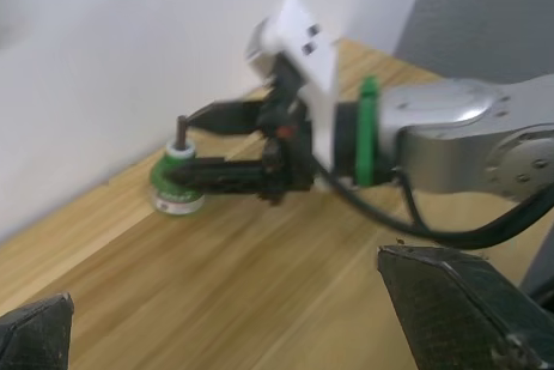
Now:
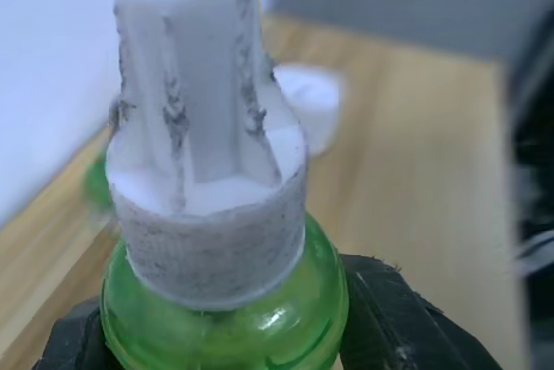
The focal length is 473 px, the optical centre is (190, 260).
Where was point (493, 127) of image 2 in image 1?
hidden
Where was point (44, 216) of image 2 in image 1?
[120, 189]
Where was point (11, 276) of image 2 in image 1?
[83, 224]
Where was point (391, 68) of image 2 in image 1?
hidden
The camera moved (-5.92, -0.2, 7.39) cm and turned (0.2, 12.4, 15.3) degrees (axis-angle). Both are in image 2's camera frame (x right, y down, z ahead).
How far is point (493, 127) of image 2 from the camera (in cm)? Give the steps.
Match in image 1: hidden, so can't triangulate
Depth ≈ 34.3 cm
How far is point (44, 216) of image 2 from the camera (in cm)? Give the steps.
Match in image 1: (120, 189)
Lens distortion: small
Corrected for the turn = (120, 189) rotated by (-0.2, -12.4, -15.3) degrees = (-6, 223)
Shift in x = -6 − 44 = -50 px
Pixels from centre = -6 − 190 = -196 px
Depth = (focal length × move right − pixels from centre × move ahead) ÷ shift = (473 × (-5.92) − (-196) × 7.39) ÷ (-50) = (-2800.16 − (-1448.44)) ÷ (-50) = -1351.72 ÷ (-50) = 27.0 cm
